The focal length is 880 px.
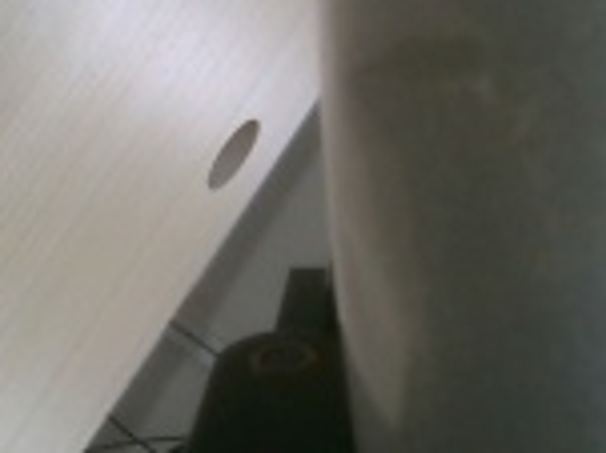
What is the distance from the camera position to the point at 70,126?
0.364 metres

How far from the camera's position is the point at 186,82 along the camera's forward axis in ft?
1.410

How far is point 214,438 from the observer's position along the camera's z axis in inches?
2.75

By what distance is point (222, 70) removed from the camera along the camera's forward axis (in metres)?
0.453

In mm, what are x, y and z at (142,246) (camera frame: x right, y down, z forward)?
(-88, 10, 506)

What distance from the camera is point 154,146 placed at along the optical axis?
17.38 inches

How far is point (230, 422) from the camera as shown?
0.072 meters

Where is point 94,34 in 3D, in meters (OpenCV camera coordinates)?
(-0.078, -0.074, 0.339)

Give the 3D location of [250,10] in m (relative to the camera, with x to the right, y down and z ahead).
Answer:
(-0.025, -0.110, 0.441)

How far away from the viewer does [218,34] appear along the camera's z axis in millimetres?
426

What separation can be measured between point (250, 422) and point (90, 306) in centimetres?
43.2

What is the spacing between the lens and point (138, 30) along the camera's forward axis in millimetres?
365

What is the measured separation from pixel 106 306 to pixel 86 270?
5.4cm

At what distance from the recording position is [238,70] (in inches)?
18.63
